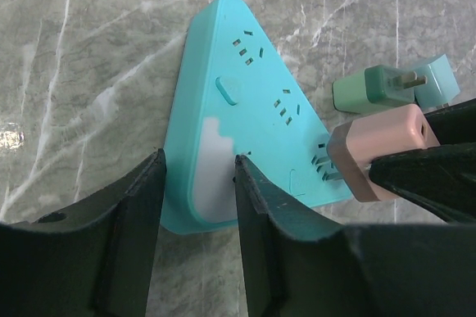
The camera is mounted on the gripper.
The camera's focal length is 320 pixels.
### How far to the left or right of where the gripper is pointing is the power strip? A rough figure will do.
2 cm right

### How far away is the small teal plug seen at (440, 89) from the hand's fingertips? A rough figure will do.
about 27 cm

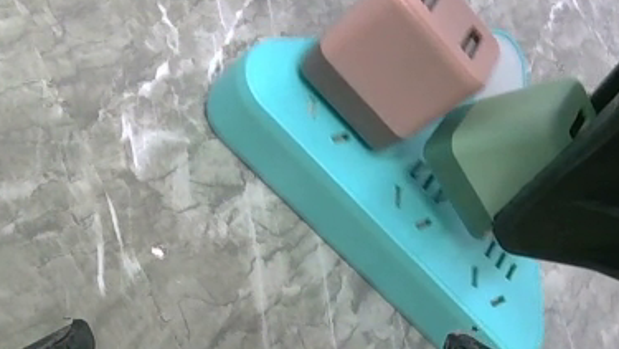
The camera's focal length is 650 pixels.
### How far to the left or right of where the gripper is pointing is the plug seen at (410, 52)? A rough figure will do.
4 cm right

### How far away is the teal power strip from the hand's fingertips? A rough figure will do.
about 8 cm

